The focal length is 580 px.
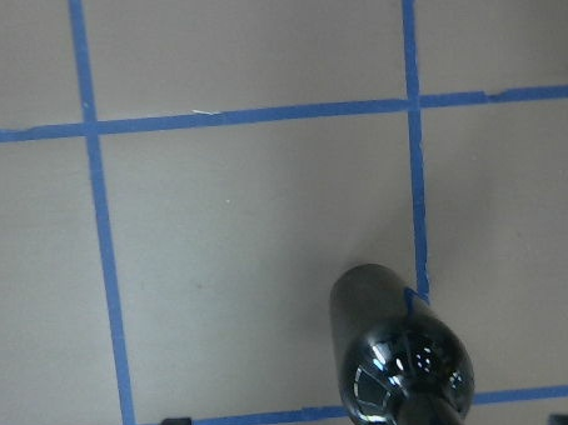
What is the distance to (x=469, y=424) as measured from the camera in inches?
18.13

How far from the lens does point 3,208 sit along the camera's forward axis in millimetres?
447

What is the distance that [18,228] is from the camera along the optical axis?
0.449m

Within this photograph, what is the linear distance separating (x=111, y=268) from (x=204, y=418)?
0.140 m

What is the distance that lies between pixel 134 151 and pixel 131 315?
0.414 feet

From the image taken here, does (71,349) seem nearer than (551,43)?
No

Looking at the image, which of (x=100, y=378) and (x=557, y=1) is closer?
(x=557, y=1)

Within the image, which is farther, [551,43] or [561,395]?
[561,395]

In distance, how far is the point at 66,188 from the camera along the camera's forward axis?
0.444 m

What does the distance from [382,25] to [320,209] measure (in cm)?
14.3

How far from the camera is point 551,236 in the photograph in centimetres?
44.0

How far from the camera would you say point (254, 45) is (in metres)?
0.428

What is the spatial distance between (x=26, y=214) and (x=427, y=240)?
0.997 feet

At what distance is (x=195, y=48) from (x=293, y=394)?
277 mm

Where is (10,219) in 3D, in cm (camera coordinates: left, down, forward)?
(20.4, 0.5, 44.8)

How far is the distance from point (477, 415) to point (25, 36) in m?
0.451

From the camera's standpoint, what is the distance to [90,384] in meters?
0.463

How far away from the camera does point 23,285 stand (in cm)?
45.4

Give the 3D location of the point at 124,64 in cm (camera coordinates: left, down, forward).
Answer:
(11.6, -10.8, 43.2)

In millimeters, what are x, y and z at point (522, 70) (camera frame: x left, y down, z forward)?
(-179, -107, 425)

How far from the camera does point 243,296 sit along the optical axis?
45.2 centimetres
